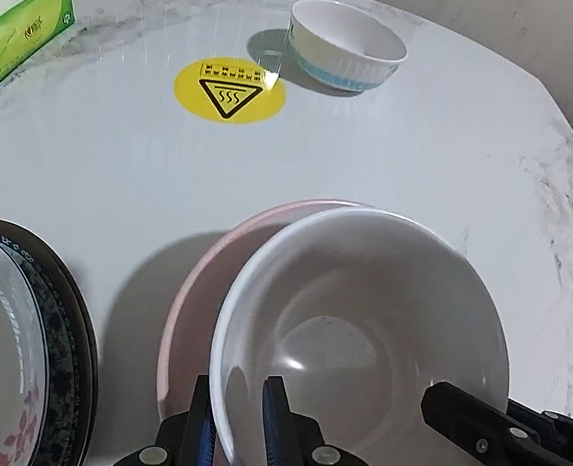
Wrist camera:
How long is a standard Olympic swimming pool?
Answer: 50 metres
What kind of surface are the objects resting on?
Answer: They are resting on a smooth, white surface.
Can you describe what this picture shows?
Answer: A gripper's dark fingers are at a white bowl nested in a pink one, with a small white cup, a yellow warning sticker and a dark-rimmed dish nearby on a white surface.
Taking depth into account, what's the distance between the yellow warning sticker at pixel (230, 90) and the dark-rimmed plate at pixel (70, 331)? A rough figure will do.
Answer: Around 9 in.
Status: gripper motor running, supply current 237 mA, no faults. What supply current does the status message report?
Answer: 237 mA
